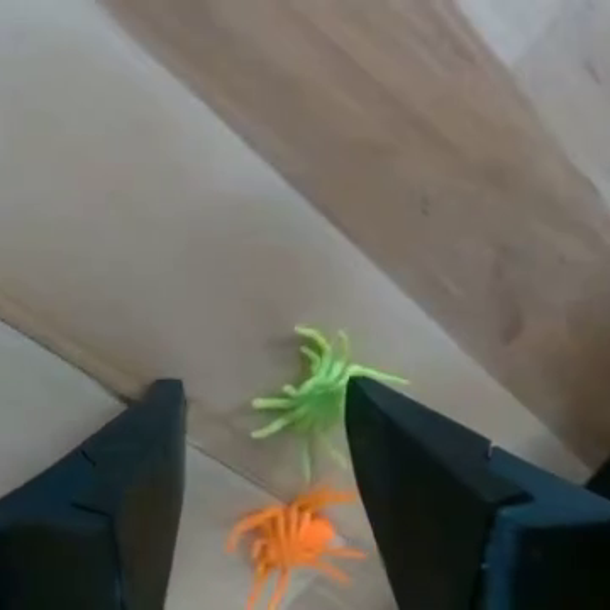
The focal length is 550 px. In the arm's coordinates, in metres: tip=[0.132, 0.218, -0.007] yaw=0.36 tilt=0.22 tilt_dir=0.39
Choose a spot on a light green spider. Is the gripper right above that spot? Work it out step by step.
Light green spider: pixel (321, 393)
Going straight down, the gripper lands at: (271, 387)
Gap right in the picture ≈ 0.012 m
Gap up in the picture ≈ -0.003 m
Picture right, in the arm's axes = (cos(yaw), sin(yaw)) = (cos(0.36), sin(0.36)) = (0.936, 0.352)
Picture up, in the arm's axes = (-sin(yaw), cos(yaw)) = (-0.352, 0.936)
Move = gap right · picture right + gap up · picture up = 0.012 · (0.936, 0.352) + (-0.003) · (-0.352, 0.936) = (0.012, 0.001) m
New position = tip + move = (0.132, 0.218) + (0.012, 0.001) = (0.144, 0.219) m
Distance to move = √(0.012² + 0.001²) = 0.012 m
Lined up (within 0.02 m)? 0.012 < 0.02, so yes
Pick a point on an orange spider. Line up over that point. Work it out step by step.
Orange spider: pixel (290, 534)
Going straight down, the gripper lands at: (271, 387)
Gap right in the picture ≈ 0.006 m
Gap up in the picture ≈ -0.039 m
Picture right, in the arm's axes = (cos(yaw), sin(yaw)) = (cos(0.36), sin(0.36)) = (0.936, 0.352)
Picture up, in the arm's axes = (-sin(yaw), cos(yaw)) = (-0.352, 0.936)
Move = gap right · picture right + gap up · picture up = 0.006 · (0.936, 0.352) + (-0.039) · (-0.352, 0.936) = (0.019, -0.034) m
New position = tip + move = (0.132, 0.218) + (0.019, -0.034) = (0.151, 0.184) m
Distance to move = √(0.019² + (-0.034)²) = 0.039 m
Lined up before the move (within 0.02 m)? 0.039 ≥ 0.02, so no
